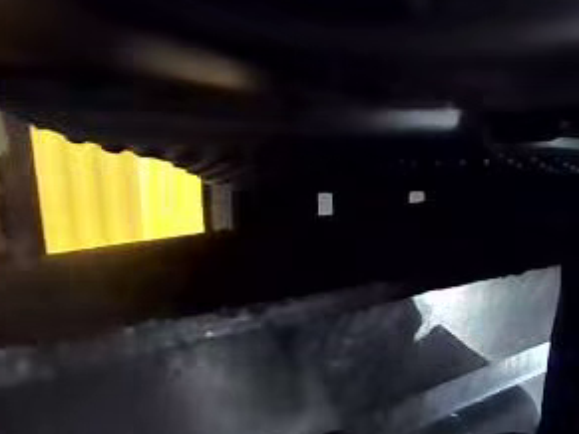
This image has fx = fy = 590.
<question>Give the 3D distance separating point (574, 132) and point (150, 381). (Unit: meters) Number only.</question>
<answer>0.054</answer>
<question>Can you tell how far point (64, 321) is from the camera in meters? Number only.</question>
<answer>0.067</answer>
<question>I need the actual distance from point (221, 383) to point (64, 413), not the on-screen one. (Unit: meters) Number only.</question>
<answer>0.017</answer>
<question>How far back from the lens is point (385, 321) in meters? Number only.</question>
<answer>0.076</answer>
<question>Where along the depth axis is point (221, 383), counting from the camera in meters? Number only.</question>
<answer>0.074</answer>
